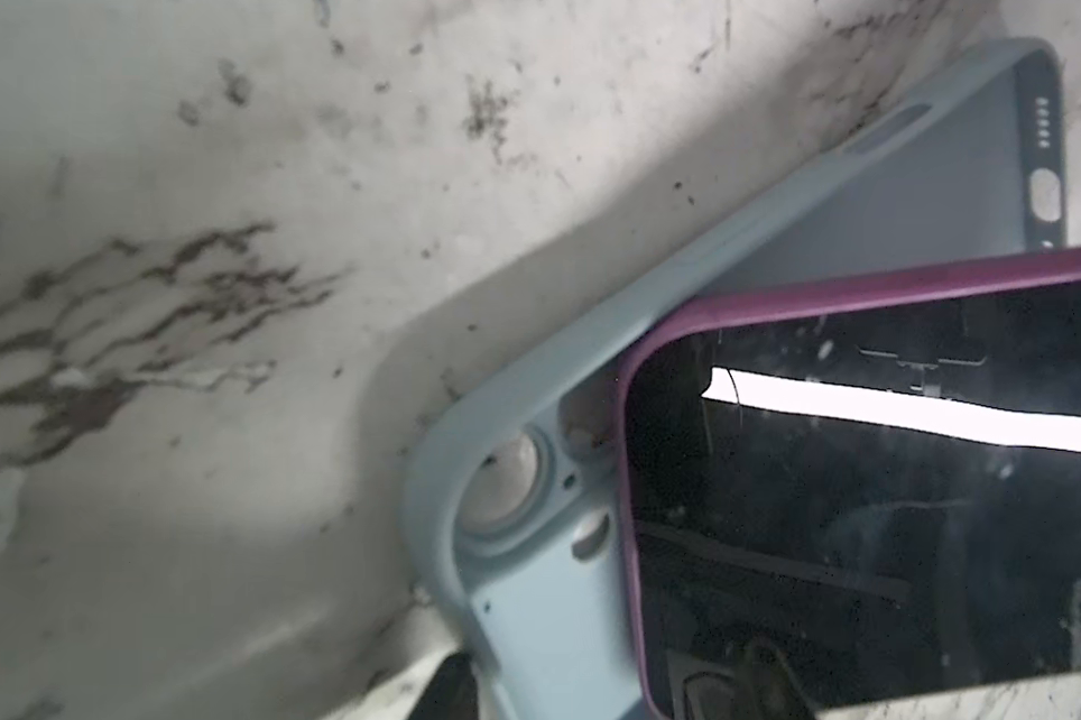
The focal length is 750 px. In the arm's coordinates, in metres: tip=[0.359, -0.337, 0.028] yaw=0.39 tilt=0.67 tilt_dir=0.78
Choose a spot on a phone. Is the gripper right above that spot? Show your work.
Phone: at (1017, 467)
Going straight down, the gripper lands at: (533, 630)
Error right in the picture: about 0.058 m
Error up in the picture: about 0.020 m
Picture right, in the arm's axes = (cos(yaw), sin(yaw)) = (cos(0.39), sin(0.39)) = (0.925, 0.380)
Picture up, in the arm's axes = (-sin(yaw), cos(yaw)) = (-0.380, 0.925)
Move = error right * picture right + error up * picture up = 0.058 * (0.925, 0.380) + 0.020 * (-0.380, 0.925) = (0.046, 0.041) m
Target = tip + move = (0.359, -0.337) + (0.046, 0.041) = (0.405, -0.296) m
Length of the move = sqrt(0.046^2 + 0.041^2) = 0.062 m
Lined up (within 0.02 m)? 0.062 >= 0.02, so no
